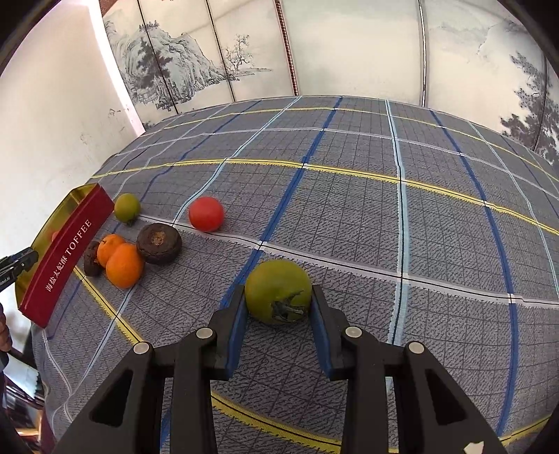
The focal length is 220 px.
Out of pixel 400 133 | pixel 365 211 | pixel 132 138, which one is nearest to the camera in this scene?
pixel 365 211

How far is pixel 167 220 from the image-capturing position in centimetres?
20.4

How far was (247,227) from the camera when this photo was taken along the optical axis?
0.174m

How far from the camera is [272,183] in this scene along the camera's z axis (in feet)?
0.684

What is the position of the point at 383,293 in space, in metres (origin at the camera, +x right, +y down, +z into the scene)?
(0.064, 0.034, 0.117)

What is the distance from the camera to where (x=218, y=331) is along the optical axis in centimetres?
8.0

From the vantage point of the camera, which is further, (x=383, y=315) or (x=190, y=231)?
(x=190, y=231)

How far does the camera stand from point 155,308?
0.452 ft

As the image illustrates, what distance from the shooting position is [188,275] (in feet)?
0.502

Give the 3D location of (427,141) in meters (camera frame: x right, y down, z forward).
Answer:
(0.212, -0.136, 0.228)

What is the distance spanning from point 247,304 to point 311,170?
0.507 feet

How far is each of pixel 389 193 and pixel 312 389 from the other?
6.50 inches

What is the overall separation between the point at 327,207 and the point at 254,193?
73mm

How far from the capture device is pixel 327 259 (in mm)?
142

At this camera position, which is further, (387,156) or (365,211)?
(387,156)

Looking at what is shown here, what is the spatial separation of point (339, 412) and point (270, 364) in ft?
0.154

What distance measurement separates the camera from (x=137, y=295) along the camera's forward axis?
0.487ft
